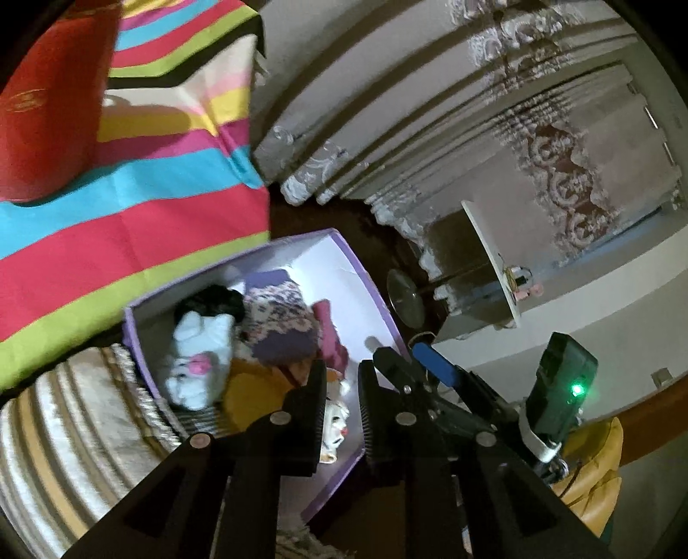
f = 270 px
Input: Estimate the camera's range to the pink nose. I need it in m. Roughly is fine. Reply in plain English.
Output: It's roughly 0.20 meters from the lens.
